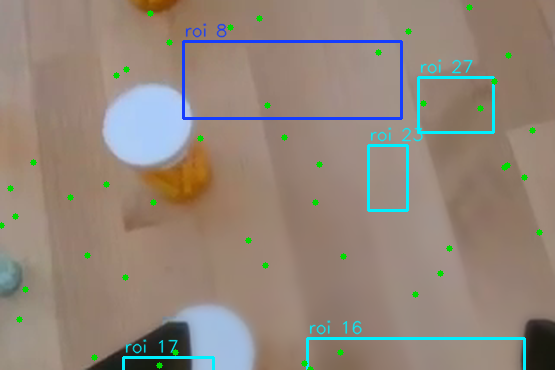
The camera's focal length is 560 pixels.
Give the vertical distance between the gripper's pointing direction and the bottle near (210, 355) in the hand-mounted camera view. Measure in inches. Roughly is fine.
down by 3

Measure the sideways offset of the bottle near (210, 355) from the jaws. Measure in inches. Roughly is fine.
left by 2

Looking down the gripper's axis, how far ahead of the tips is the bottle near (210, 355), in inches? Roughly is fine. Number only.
5

